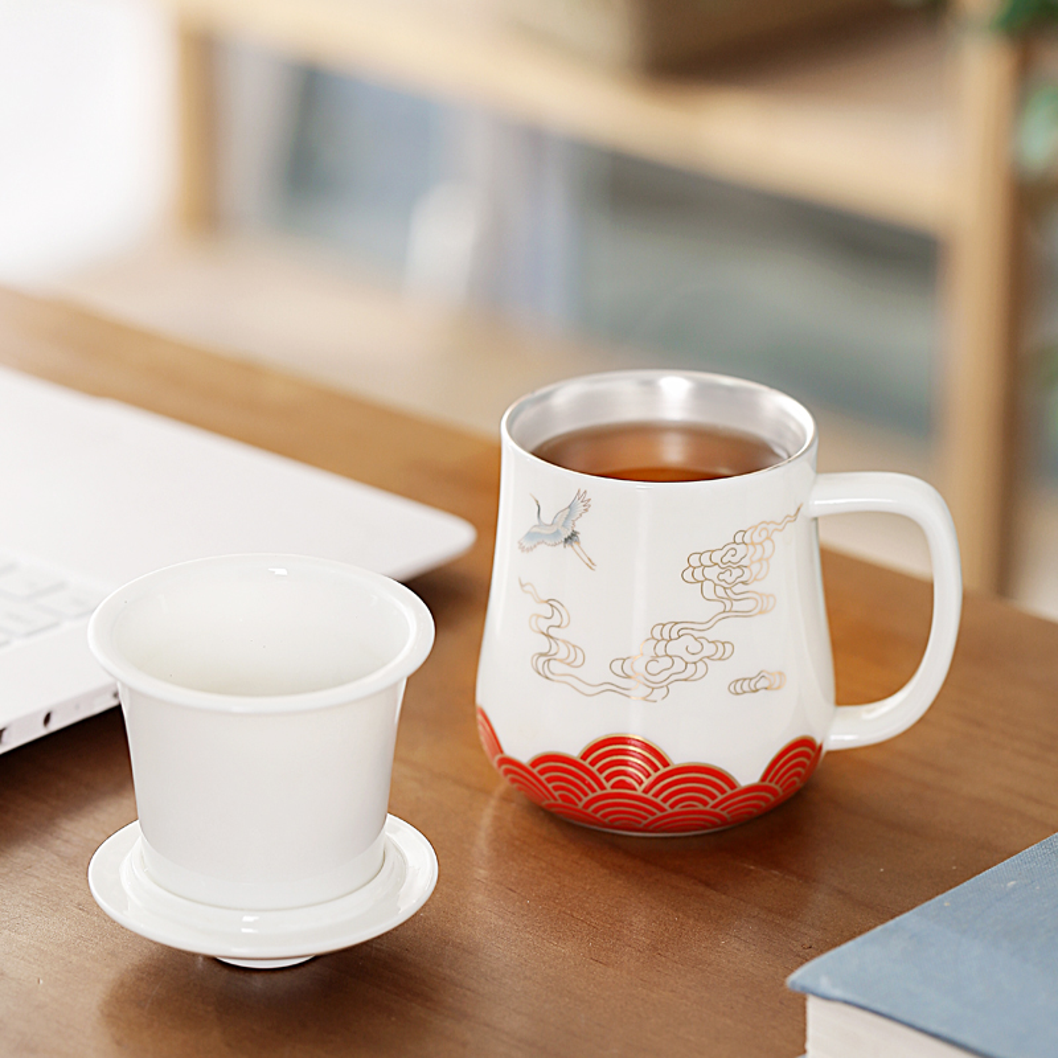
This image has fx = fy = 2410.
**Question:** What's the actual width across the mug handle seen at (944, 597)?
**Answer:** 44 mm

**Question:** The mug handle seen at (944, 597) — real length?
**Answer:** 66 mm

